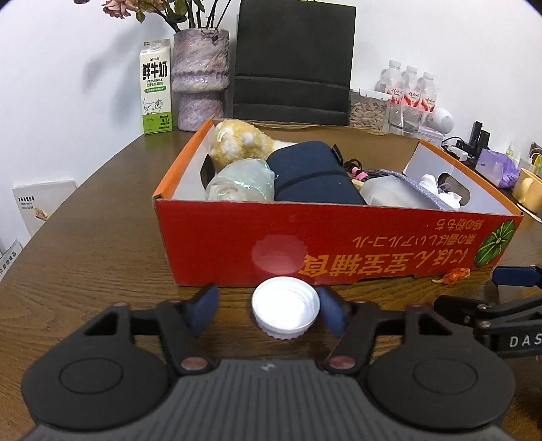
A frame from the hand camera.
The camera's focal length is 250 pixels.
Prompt: If I'm looking through this camera, how far away is the nearby red cardboard box @ (x=237, y=233)? Tell me briefly.
Response: Maybe 14.4 cm.

Prompt: Distance between the nearby red cardboard box @ (x=237, y=233) and the brown wood-grain desk @ (x=102, y=237) please
Tell me briefly.
Response: Roughly 16.6 cm in a straight line.

Prompt: Does the brown wood-grain desk @ (x=102, y=237) lie farther from the camera than pixel (x=271, y=314)? Write 1 for yes and 0 for no.
Response: 1

Prompt: depth of pixel (x=292, y=339)
Tell me briefly.
Response: Roughly 14.7 cm.

Prompt: is pixel (x=361, y=154) behind pixel (x=243, y=27) depth-wise
Write 1 for yes and 0 for no.
Response: 0

